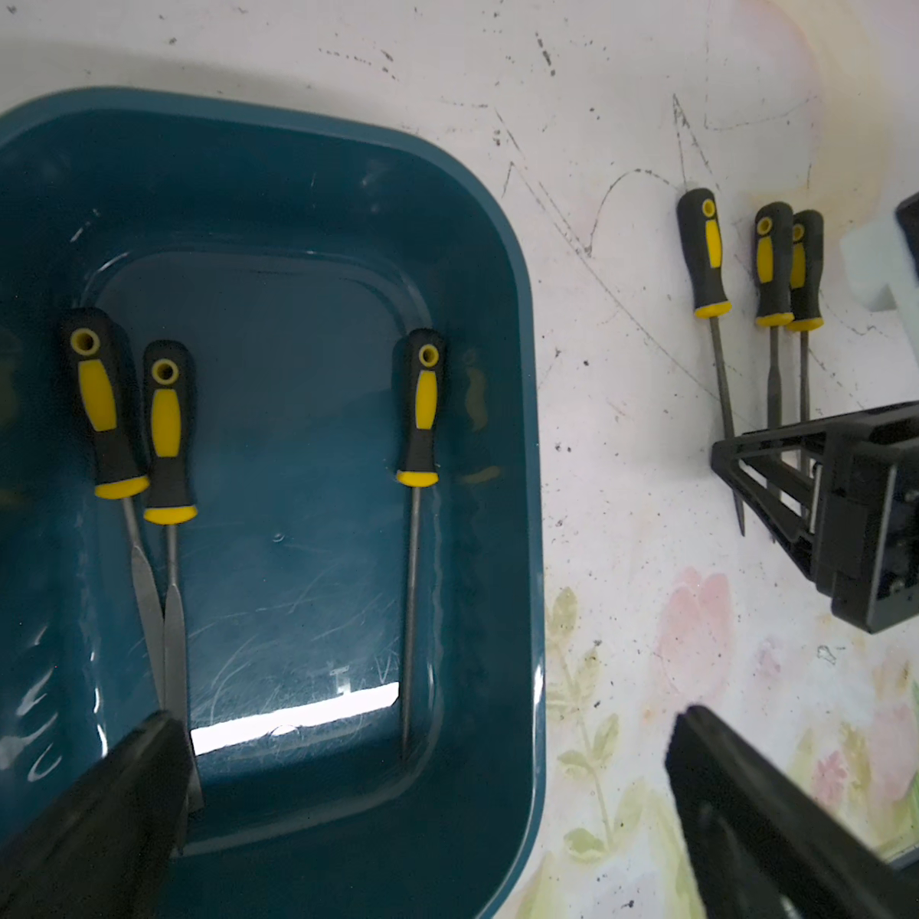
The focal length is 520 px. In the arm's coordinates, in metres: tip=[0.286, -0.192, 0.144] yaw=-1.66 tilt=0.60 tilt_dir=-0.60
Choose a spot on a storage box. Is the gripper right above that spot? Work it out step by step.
Storage box: pixel (516, 444)
Where the gripper would land: (332, 592)
Error right in the image ≈ 0.054 m
Error up in the image ≈ 0.056 m
Image right, in the arm's axes = (cos(yaw), sin(yaw)) = (cos(-1.66), sin(-1.66)) = (-0.089, -0.996)
Image up, in the arm's axes = (-sin(yaw), cos(yaw)) = (0.996, -0.089)
Move = error right × image right + error up × image up = 0.054 × (-0.089, -0.996) + 0.056 × (0.996, -0.089) = (0.051, -0.059) m
Goal = tip + move = (0.286, -0.192) + (0.051, -0.059) = (0.337, -0.251) m
Distance to move = √(0.051² + (-0.059)²) = 0.078 m
Lined up (within 0.02 m)? 0.078 ≥ 0.02, so no
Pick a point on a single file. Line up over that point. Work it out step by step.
Single file: pixel (420, 409)
Where the gripper would land: (332, 592)
Error right in the image ≈ 0.033 m
Error up in the image ≈ 0.071 m
Image right, in the arm's axes = (cos(yaw), sin(yaw)) = (cos(-1.66), sin(-1.66)) = (-0.089, -0.996)
Image up, in the arm's axes = (-sin(yaw), cos(yaw)) = (0.996, -0.089)
Move = error right × image right + error up × image up = 0.033 × (-0.089, -0.996) + 0.071 × (0.996, -0.089) = (0.068, -0.039) m
Goal = tip + move = (0.286, -0.192) + (0.068, -0.039) = (0.354, -0.231) m
Distance to move = √(0.068² + (-0.039)²) = 0.078 m
Already lined up (within 0.02 m)? 0.078 ≥ 0.02, so no
